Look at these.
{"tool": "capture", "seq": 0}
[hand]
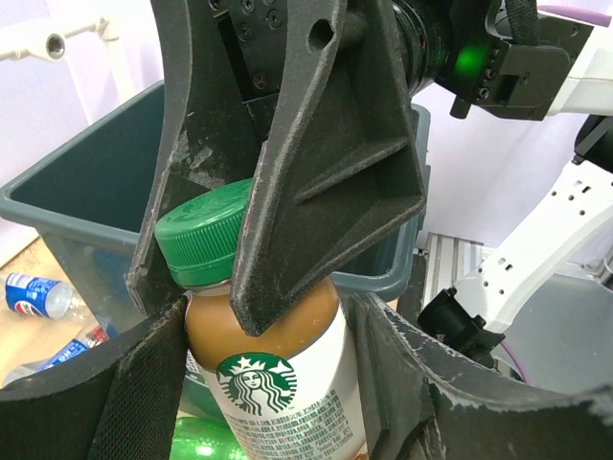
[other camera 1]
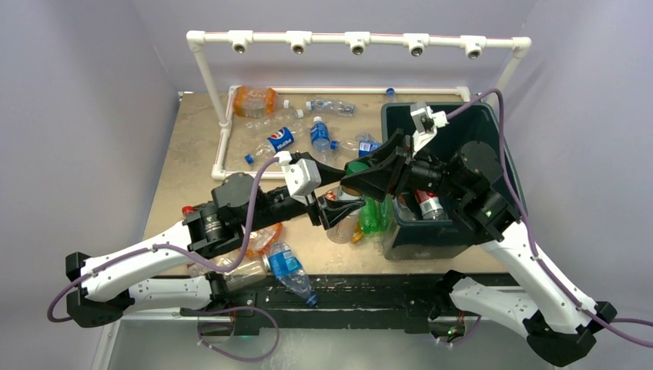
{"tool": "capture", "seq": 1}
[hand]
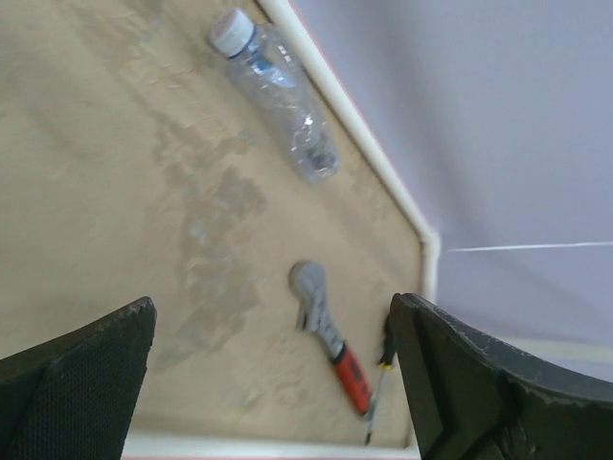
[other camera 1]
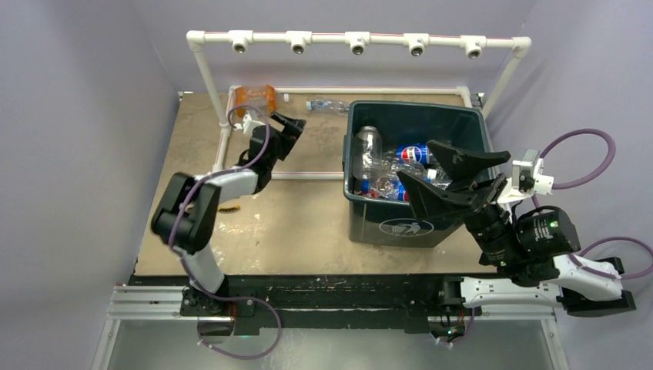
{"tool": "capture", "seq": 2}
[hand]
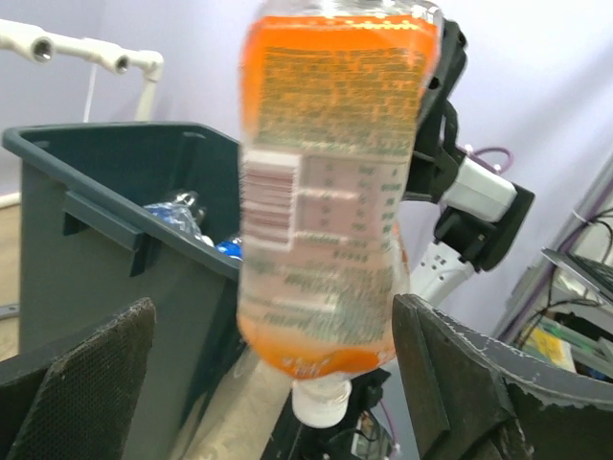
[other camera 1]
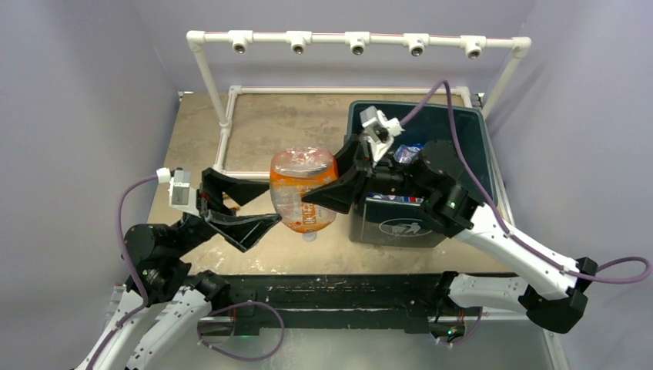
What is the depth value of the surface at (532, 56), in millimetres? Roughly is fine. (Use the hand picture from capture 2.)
Relative to the camera, the surface at (532, 56) sits at a depth of 684 millimetres.
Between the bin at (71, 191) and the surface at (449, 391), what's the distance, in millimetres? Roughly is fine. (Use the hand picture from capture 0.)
The estimated distance from the surface at (449, 391) to the bin at (71, 191) is 393 millimetres.
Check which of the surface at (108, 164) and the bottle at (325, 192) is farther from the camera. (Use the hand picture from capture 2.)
As for the surface at (108, 164) and the bottle at (325, 192), the farther away is the surface at (108, 164).
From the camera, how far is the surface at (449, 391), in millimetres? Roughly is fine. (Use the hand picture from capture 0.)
The estimated depth of the surface at (449, 391) from the camera is 68 millimetres.
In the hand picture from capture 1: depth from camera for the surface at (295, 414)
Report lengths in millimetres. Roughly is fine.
The range from the camera to the surface at (295, 414) is 394 millimetres.
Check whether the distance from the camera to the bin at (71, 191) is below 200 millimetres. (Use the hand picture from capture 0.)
Nope.
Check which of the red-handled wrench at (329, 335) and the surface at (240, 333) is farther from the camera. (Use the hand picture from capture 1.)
Out of the red-handled wrench at (329, 335) and the surface at (240, 333), the one further from the camera is the red-handled wrench at (329, 335).
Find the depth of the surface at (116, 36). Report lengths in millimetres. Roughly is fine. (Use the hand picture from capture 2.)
The surface at (116, 36) lies at roughly 896 millimetres from the camera.
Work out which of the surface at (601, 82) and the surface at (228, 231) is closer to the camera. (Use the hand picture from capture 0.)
Of the surface at (228, 231) and the surface at (601, 82), the one nearer the lens is the surface at (228, 231).
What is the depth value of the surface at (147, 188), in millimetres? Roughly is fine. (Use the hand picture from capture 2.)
Relative to the camera, the surface at (147, 188) sits at a depth of 567 millimetres.
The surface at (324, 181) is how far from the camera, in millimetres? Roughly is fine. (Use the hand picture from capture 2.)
From where the picture was taken, the surface at (324, 181) is about 153 millimetres away.
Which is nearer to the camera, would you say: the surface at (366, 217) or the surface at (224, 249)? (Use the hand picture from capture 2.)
Between the surface at (224, 249) and the surface at (366, 217), the nearer to the camera turns out to be the surface at (366, 217).
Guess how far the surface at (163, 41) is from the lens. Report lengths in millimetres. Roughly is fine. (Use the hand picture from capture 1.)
The range from the camera to the surface at (163, 41) is 282 millimetres.
